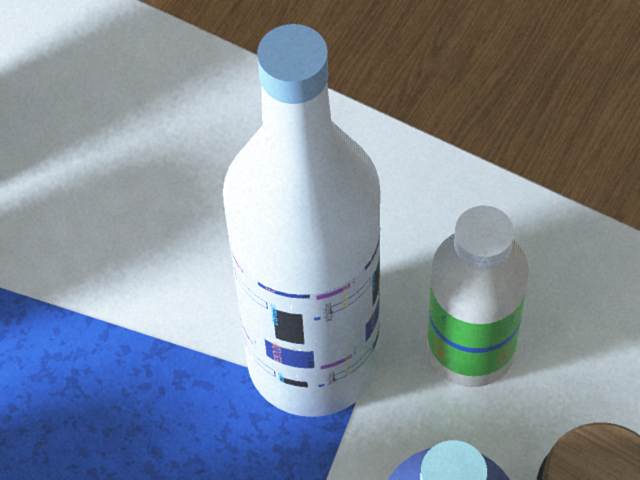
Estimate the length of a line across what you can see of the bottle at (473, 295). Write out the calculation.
Actual size ≈ 4.9 cm
Endpoints: (430, 291), (523, 300)
Size in pixels = sqrt((523 - 430)^2 + (300 - 291)^2) = 93 px
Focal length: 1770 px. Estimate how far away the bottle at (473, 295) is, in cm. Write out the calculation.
Distance from the camera = focal length * actual size / size in pixels = 1770 * 4.9 / 93 = 93.3 cm
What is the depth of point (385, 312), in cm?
103.0
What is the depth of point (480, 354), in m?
0.97
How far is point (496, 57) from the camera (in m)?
2.06
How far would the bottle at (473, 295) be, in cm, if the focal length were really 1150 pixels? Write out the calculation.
Distance from the camera = focal length * actual size / size in pixels = 1150 * 4.9 / 93 = 60.6 cm
